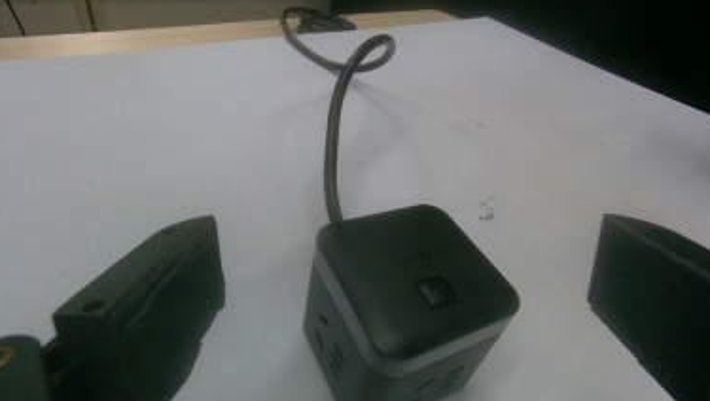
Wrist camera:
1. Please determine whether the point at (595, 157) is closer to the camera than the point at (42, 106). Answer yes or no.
No.
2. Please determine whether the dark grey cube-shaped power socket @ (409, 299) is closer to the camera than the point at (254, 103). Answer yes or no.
Yes.
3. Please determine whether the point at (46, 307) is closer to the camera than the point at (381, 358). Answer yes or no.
No.
